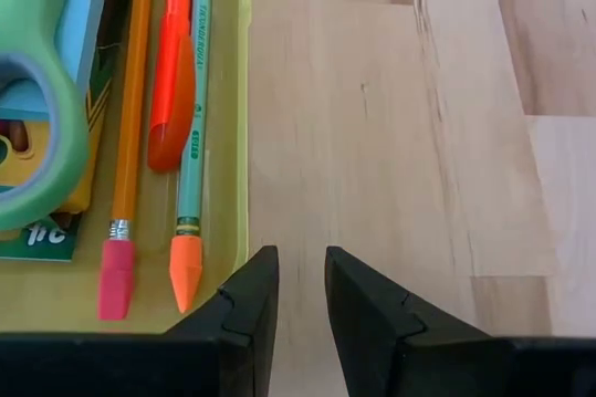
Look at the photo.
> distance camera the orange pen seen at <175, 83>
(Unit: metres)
0.118 m
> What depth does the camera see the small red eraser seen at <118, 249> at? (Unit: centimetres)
10.9 cm
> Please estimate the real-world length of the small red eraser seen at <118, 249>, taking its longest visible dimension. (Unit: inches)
0.9 in
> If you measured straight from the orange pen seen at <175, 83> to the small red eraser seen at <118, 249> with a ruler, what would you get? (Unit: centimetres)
5.6 cm
